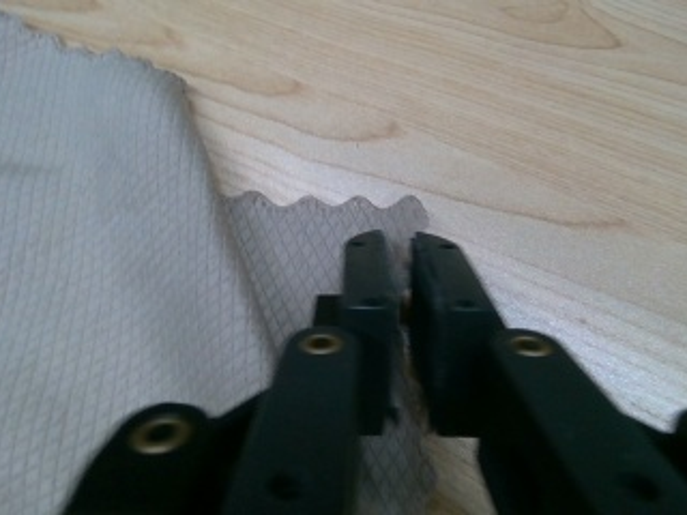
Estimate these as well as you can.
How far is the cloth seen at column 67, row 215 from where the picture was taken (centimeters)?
around 11.4 centimeters

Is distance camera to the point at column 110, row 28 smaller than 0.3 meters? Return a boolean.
true

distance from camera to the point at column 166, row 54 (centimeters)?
around 15.2 centimeters

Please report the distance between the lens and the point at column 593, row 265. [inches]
around 4.4 inches

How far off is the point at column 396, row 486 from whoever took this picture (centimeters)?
around 8.2 centimeters

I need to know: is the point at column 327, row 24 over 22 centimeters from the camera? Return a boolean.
false

